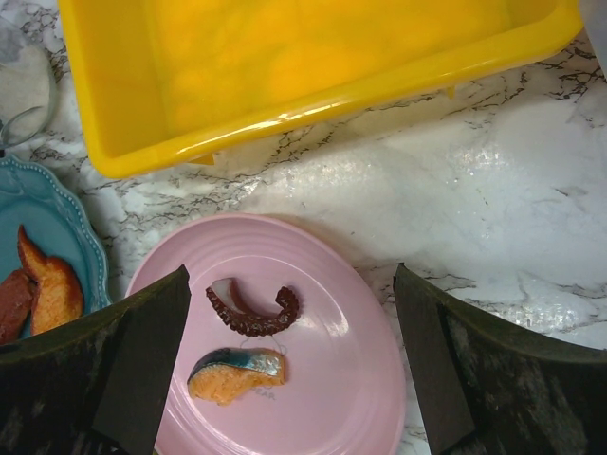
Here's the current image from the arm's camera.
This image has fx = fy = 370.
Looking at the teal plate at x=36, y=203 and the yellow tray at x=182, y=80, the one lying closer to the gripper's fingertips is the yellow tray.
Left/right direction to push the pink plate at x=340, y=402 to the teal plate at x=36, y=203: left.
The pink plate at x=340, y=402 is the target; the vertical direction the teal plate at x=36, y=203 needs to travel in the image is down.
